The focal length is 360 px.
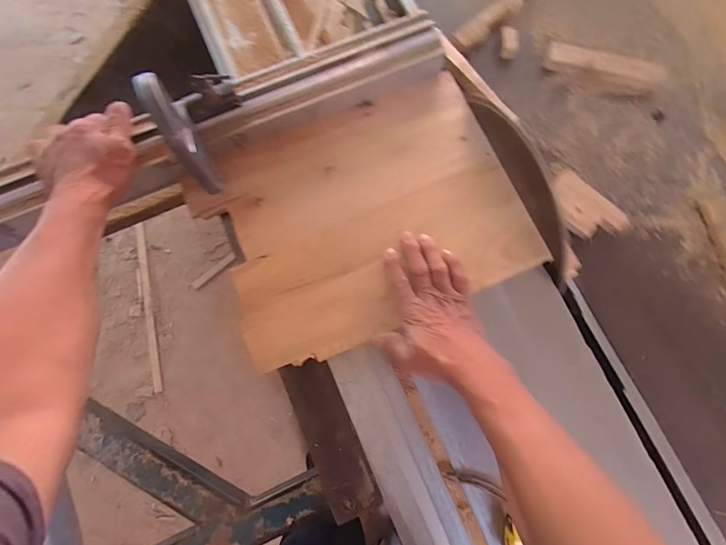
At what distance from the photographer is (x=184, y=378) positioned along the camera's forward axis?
50.28 inches

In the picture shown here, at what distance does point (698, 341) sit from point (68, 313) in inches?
26.56

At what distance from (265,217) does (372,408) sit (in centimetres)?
27.5

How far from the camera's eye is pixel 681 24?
0.521 m

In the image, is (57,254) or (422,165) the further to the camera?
(422,165)

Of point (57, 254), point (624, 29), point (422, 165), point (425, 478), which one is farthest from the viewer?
point (624, 29)

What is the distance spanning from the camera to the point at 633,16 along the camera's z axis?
0.528 meters

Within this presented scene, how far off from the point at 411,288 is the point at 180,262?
1.214 meters

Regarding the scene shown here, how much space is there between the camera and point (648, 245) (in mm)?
468

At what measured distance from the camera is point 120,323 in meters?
1.326

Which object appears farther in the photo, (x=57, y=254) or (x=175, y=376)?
(x=175, y=376)

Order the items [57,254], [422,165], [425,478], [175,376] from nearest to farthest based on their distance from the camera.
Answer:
1. [57,254]
2. [425,478]
3. [422,165]
4. [175,376]

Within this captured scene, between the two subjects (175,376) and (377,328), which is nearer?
(377,328)

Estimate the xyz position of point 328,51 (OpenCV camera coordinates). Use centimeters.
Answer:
(-4.4, -28.2, 45.4)

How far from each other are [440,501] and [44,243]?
1.570 feet

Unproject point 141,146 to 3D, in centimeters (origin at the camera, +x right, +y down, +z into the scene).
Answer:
(-26.1, -14.8, 41.9)

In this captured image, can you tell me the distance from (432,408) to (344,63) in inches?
17.58

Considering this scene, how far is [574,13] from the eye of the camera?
1.751 feet

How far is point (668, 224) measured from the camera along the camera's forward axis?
1.558 feet

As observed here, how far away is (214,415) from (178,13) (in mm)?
1244

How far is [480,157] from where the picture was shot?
47.1cm

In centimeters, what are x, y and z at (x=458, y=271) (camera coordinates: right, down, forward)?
(11.6, -0.1, 42.9)

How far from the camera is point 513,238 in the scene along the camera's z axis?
452 mm
